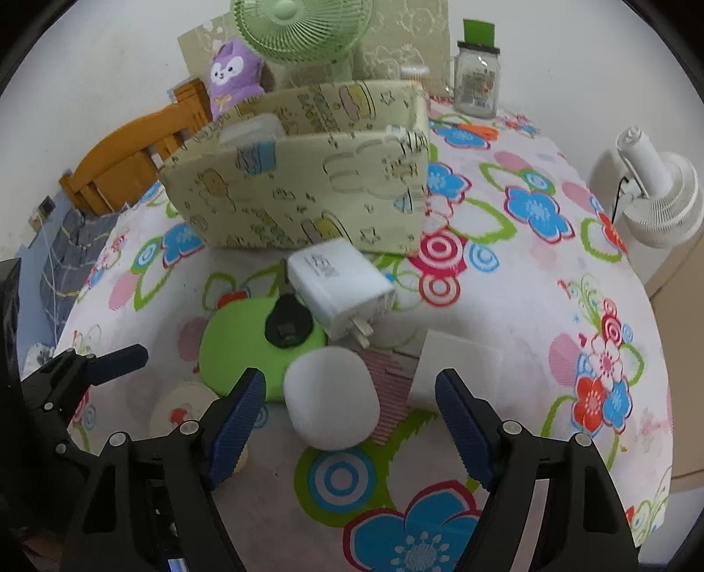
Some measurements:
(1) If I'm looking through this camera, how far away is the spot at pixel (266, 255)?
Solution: Around 21.9 centimeters.
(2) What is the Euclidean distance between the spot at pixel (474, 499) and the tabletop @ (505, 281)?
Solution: Roughly 14.7 centimeters in a straight line.
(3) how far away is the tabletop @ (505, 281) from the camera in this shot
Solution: 17.5 centimeters from the camera.
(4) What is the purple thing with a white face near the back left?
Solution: A plush toy
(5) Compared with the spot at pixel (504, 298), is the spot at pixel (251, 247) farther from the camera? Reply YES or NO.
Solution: YES.
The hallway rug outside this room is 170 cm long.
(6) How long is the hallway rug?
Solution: The hallway rug is 170 cm long.
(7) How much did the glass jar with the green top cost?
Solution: The photo doesn't show what the jar cost, so I can't tell.
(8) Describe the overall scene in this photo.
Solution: A table covered with a colorful floral cloth holds a patterned box, a white plug-like block and several other small items. Fans, a wooden chair back and pale walls can be seen around it, and dark gripper parts show at the lower edge of the view.
